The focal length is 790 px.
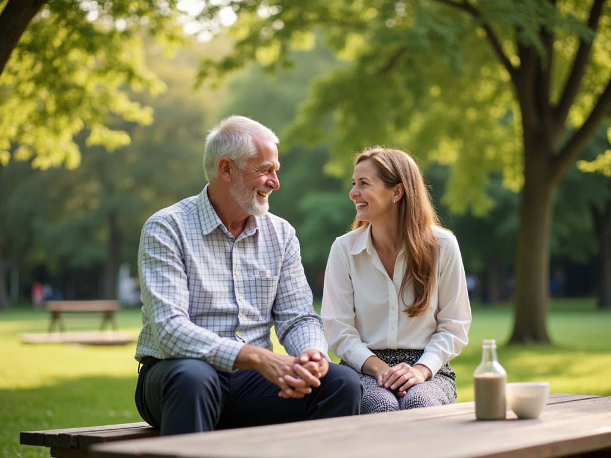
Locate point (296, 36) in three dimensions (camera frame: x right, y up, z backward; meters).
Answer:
(-0.16, 3.56, -14.58)

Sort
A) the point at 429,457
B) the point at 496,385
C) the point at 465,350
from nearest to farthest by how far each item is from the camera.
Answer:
the point at 429,457 → the point at 496,385 → the point at 465,350

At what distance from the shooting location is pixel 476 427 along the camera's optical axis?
2836mm

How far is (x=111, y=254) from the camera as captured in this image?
43812 mm

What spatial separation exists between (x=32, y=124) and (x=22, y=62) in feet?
5.12

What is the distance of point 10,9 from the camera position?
259 inches

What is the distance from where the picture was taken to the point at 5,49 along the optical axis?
6672 mm

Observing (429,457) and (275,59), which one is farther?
(275,59)

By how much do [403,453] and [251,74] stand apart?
4217cm

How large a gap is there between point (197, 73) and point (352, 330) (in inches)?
435

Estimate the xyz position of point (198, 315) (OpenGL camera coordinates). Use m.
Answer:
(-0.53, -0.43, -3.89)

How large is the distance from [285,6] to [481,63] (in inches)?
190

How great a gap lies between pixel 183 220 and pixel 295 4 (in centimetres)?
1060

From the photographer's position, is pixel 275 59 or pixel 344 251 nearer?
pixel 344 251

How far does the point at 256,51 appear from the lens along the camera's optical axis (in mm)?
14594

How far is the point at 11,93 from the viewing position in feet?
39.0

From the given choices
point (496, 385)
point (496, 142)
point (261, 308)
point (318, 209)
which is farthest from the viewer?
point (318, 209)

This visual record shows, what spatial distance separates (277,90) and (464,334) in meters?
38.3

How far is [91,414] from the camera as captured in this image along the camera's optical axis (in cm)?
761

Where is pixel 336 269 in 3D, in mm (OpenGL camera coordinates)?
(179, -238, -4598)

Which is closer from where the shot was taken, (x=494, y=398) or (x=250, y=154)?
(x=494, y=398)

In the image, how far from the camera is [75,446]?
11.2 ft

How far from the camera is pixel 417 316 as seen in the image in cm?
442
